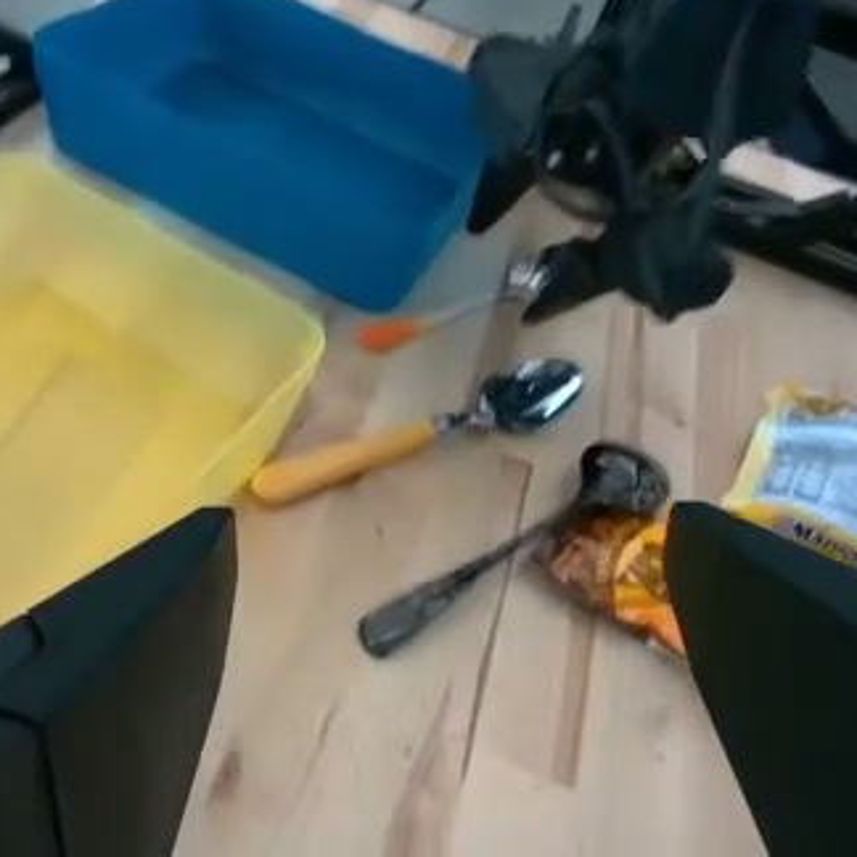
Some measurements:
fingertip plane to the black spoon @ [625, 482]: 296 mm
the black spoon @ [625, 482] sideways distance from gripper: right: 114 mm
the yellow bin @ [3, 363] horizontal side vs hand: left
